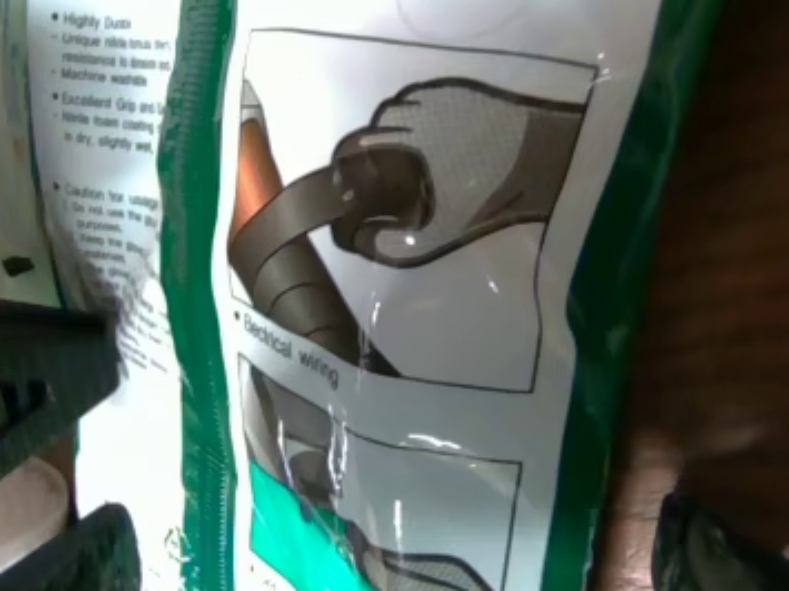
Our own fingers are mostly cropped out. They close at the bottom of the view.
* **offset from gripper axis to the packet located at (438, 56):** right 0.6 centimetres; up 6.2 centimetres
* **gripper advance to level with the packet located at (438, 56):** 1.6 centimetres
